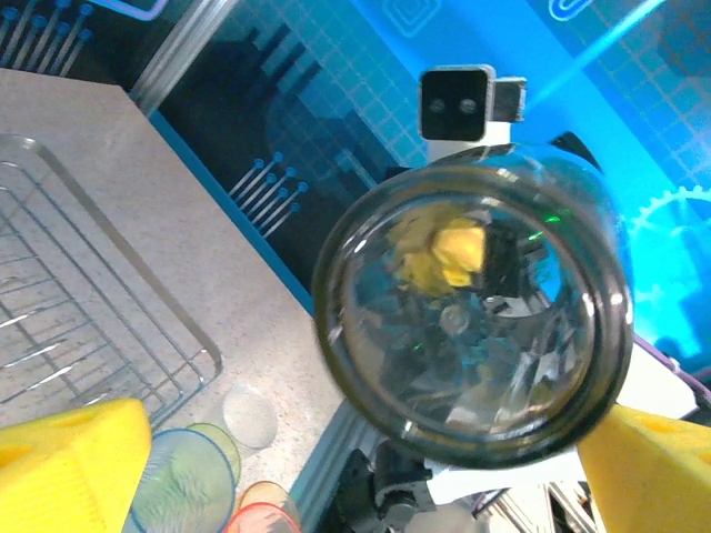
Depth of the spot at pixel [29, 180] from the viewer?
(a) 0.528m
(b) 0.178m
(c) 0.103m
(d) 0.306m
a
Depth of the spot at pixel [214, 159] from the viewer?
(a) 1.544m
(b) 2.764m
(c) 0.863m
c
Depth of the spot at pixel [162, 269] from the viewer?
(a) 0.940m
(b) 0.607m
b
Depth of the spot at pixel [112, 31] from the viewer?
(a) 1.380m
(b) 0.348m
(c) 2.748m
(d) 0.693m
d
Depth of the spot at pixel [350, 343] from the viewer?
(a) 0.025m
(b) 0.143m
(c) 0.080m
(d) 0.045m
c
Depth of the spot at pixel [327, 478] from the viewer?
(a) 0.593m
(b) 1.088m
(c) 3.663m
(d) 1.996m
a
